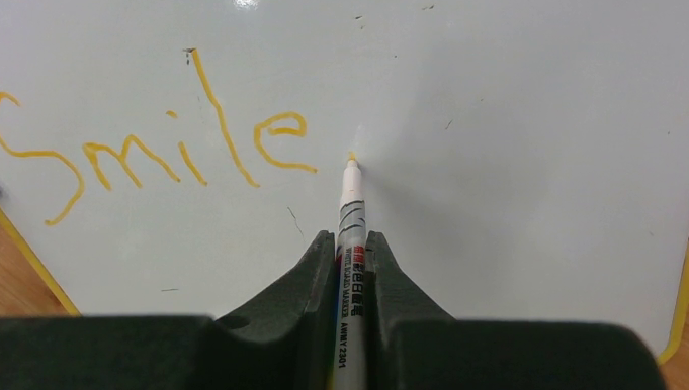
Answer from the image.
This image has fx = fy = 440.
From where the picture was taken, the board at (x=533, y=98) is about 16.8 centimeters away.
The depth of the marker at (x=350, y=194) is 16.9 centimeters.
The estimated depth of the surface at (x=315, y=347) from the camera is 8.1 centimeters.
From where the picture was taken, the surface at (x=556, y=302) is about 22.2 centimeters away.
